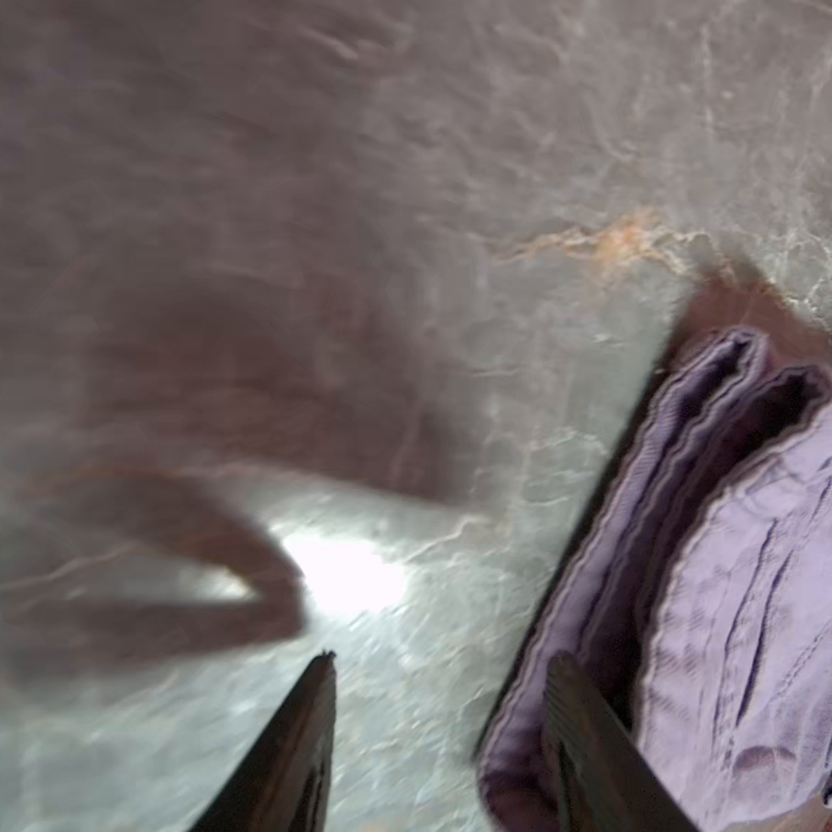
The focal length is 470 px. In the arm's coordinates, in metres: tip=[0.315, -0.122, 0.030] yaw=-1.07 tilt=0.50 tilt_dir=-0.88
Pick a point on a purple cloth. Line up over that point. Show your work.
Purple cloth: at (790, 483)
Where the gripper would land: (392, 607)
Error right in the picture: about 0.109 m
Error up in the picture: about 0.017 m
Picture right, in the arm's axes = (cos(yaw), sin(yaw)) = (cos(-1.07), sin(-1.07)) = (0.480, -0.877)
Picture up, in the arm's axes = (-sin(yaw), cos(yaw)) = (0.877, 0.480)
Move = error right * picture right + error up * picture up = 0.109 * (0.480, -0.877) + 0.017 * (0.877, 0.480) = (0.067, -0.087) m
New position = tip + move = (0.315, -0.122) + (0.067, -0.087) = (0.382, -0.209) m
Distance to move = sqrt(0.067^2 + (-0.087)^2) = 0.110 m
Lined up before the move (within 0.02 m)? 0.110 >= 0.02, so no
